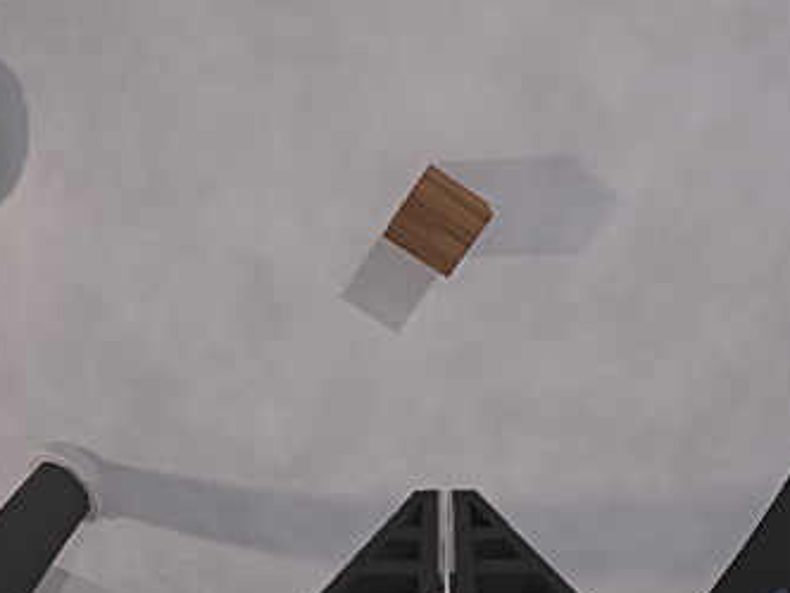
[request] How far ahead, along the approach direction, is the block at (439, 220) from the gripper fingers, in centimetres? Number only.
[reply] 20.6
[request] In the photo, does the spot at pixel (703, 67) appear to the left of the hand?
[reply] Nope
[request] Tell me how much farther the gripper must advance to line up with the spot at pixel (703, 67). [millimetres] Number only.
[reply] 244
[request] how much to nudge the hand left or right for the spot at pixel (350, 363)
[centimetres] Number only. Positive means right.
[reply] -6.4
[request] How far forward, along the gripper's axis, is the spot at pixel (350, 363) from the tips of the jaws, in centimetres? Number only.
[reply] 25.4
